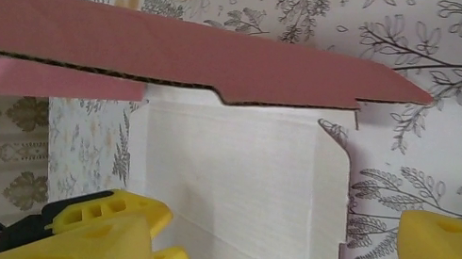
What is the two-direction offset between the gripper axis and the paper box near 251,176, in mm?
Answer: Shift 10mm to the left and 57mm down.
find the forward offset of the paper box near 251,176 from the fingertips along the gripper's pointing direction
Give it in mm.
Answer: Something like 93mm.
